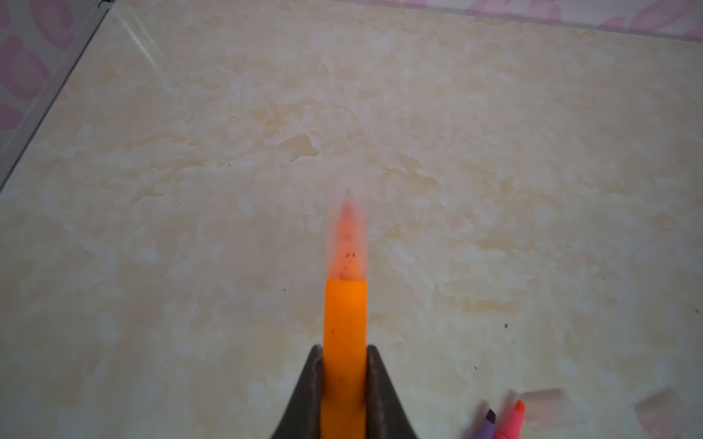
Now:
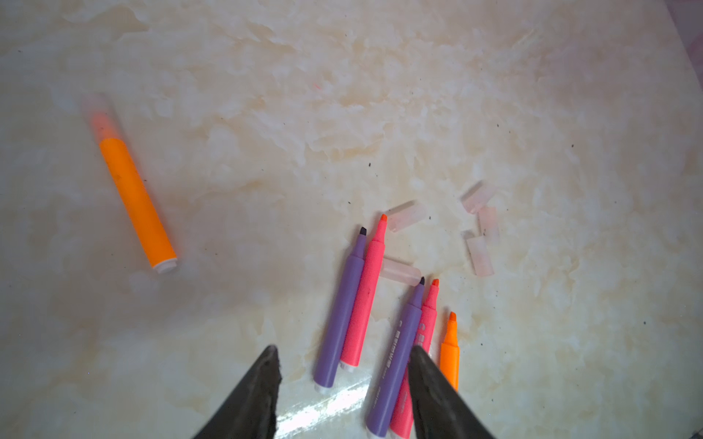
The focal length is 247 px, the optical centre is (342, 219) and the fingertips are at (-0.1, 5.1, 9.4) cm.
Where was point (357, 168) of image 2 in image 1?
[490, 326]
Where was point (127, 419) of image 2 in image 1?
out of view
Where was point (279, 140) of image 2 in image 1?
[408, 274]
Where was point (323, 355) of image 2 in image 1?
out of view
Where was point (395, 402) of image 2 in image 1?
out of view
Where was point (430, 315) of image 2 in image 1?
out of view
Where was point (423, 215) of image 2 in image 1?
[576, 418]
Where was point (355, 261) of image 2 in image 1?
out of view
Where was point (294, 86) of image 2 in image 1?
[433, 220]
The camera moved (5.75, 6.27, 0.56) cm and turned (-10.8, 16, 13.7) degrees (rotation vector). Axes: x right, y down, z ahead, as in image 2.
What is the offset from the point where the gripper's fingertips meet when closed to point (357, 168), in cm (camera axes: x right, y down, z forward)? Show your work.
Same point in image 1: (490, 326)
Lens distortion: small, but non-square pixels can throw off triangulation
Estimated depth ≈ 23.6 cm
Right of the camera ≈ 1.5 cm
Down from the camera ≈ -4.6 cm
From the fingertips = (right, down, depth) − fingertips = (1.5, -4.6, 23.6) − (-0.1, 5.1, 9.4) = (1.6, -9.7, 14.2) cm
If I closed now, would that point be between the fingertips? no
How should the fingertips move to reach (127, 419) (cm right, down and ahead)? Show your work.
Same point in image 1: out of view, so can't triangulate
Estimated depth ≈ 16.1 cm
Right of the camera ≈ -14.1 cm
Down from the camera ≈ 12.3 cm
From the fingertips = (right, down, depth) − fingertips = (-14.1, 12.3, 16.1) − (-0.1, 5.1, 9.4) = (-14.0, 7.2, 6.7) cm
If I closed now, would that point be between the fingertips? no
